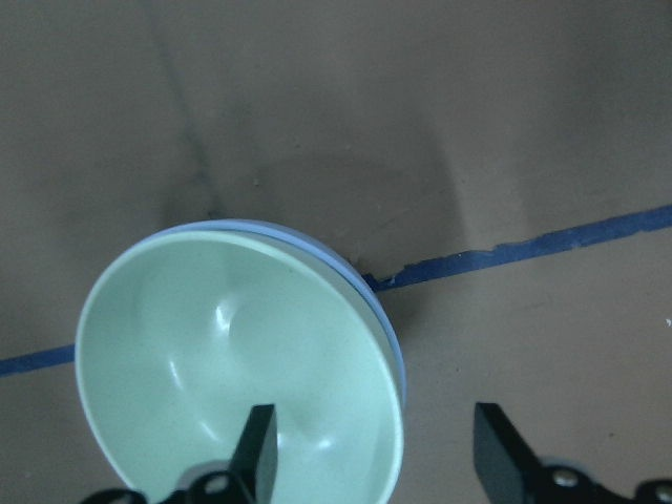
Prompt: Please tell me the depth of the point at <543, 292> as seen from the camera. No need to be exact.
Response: It's roughly 23 centimeters from the lens.

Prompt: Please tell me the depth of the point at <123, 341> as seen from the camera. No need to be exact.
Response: It's roughly 21 centimeters from the lens.

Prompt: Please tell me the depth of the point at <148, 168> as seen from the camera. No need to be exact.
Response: It's roughly 23 centimeters from the lens.

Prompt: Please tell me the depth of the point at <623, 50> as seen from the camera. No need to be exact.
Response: It's roughly 19 centimeters from the lens.

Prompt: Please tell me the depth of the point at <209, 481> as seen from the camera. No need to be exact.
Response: It's roughly 11 centimeters from the lens.

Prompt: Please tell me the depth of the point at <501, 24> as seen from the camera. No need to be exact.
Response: It's roughly 19 centimeters from the lens.

